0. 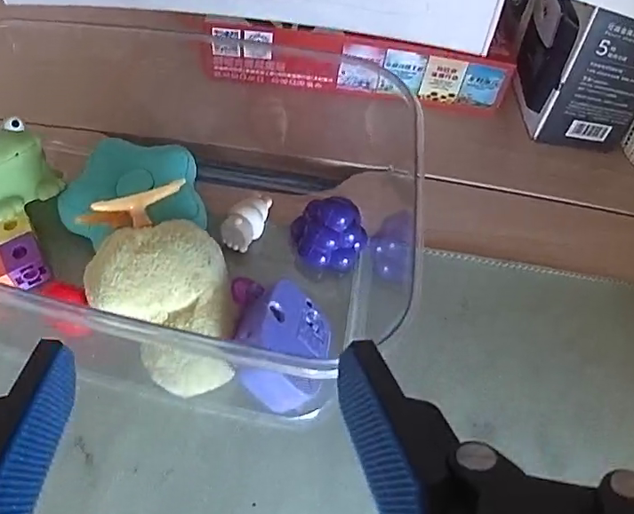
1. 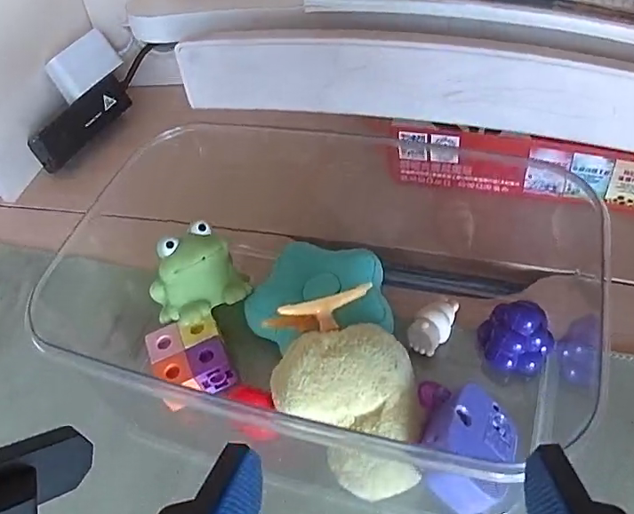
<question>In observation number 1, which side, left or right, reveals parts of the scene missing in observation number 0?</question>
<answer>Left.</answer>
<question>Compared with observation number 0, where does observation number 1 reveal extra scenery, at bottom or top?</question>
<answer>Top.</answer>
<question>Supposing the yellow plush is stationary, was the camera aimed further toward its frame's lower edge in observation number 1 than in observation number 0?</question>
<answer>No.</answer>
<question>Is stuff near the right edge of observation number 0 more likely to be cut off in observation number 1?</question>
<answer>Yes.</answer>
